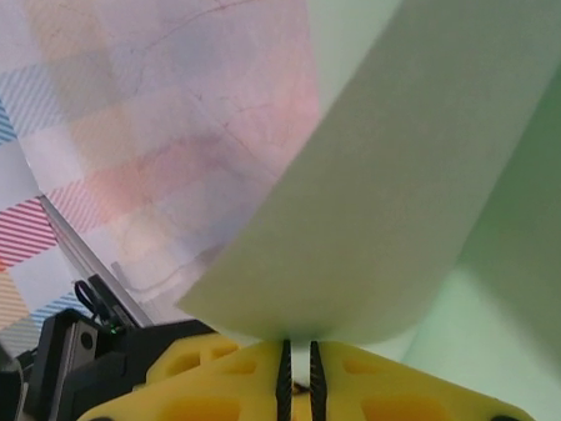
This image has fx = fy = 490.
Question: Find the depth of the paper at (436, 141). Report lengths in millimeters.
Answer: around 82 millimeters

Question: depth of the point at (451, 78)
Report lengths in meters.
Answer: around 0.078 meters

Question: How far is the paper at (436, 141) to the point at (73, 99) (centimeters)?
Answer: around 27.1 centimeters

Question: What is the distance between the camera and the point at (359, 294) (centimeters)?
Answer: around 9.2 centimeters

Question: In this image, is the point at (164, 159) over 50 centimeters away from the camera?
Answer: no

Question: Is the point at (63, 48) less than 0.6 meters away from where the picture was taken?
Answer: yes

